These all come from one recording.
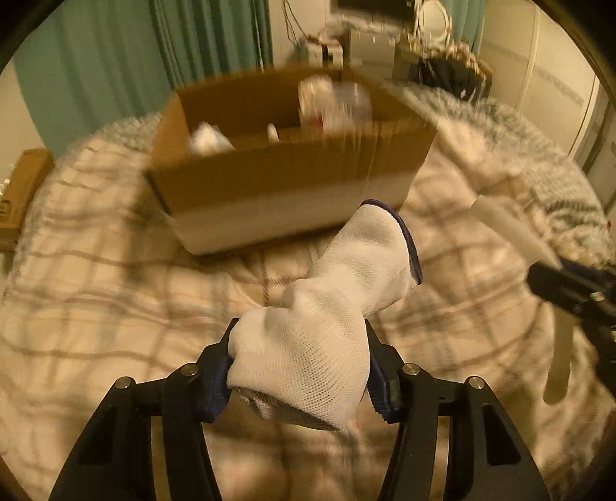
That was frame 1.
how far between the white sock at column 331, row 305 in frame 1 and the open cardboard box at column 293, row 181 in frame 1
0.093 m

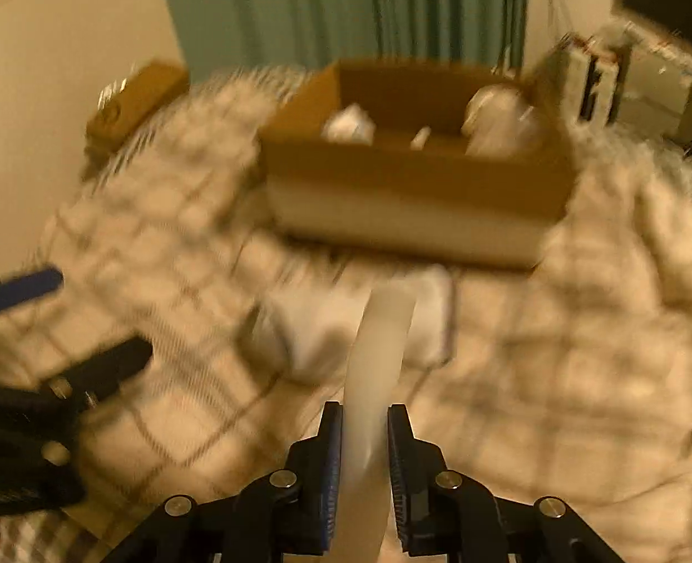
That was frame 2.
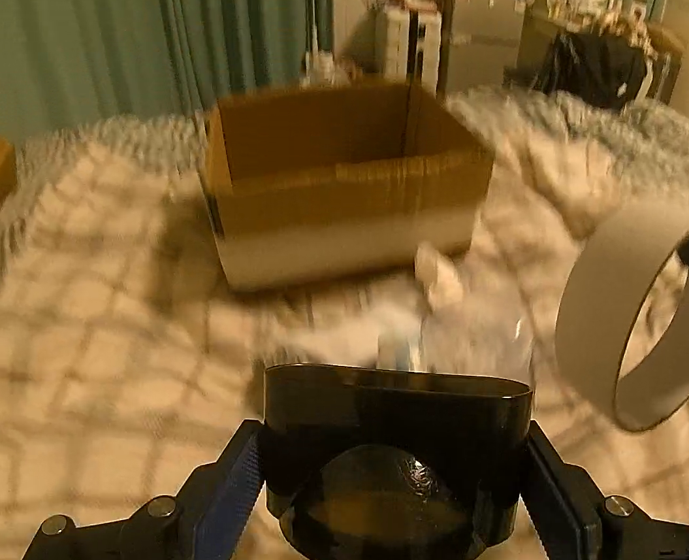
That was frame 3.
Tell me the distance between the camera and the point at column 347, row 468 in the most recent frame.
0.086 m

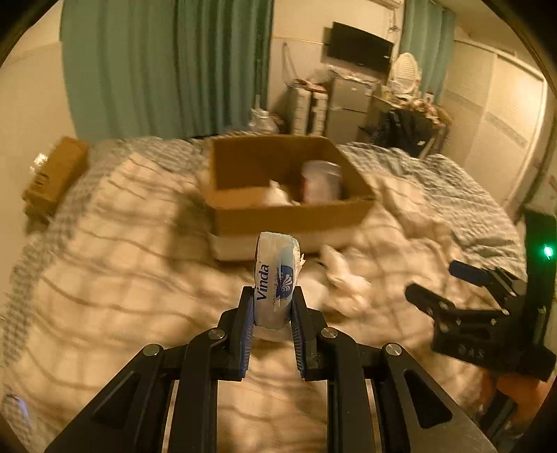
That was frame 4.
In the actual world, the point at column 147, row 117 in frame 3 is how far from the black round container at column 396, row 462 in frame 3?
1.993 m

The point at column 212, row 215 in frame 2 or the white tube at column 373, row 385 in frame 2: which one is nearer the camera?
the white tube at column 373, row 385 in frame 2

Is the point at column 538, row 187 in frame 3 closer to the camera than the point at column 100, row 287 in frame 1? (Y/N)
N

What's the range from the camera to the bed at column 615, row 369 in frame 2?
0.169 m

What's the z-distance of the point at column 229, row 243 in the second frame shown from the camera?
0.290 m

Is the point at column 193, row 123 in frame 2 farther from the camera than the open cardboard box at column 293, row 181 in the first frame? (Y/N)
Y

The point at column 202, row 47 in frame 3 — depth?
1.932 m

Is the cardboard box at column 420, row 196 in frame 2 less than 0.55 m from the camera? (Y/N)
Y

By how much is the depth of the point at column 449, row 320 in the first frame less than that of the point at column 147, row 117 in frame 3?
1.467 m

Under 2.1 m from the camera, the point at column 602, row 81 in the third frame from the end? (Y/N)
Y

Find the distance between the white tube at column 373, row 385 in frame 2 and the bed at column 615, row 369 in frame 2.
0.176 m

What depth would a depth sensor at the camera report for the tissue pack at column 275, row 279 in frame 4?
0.103 m

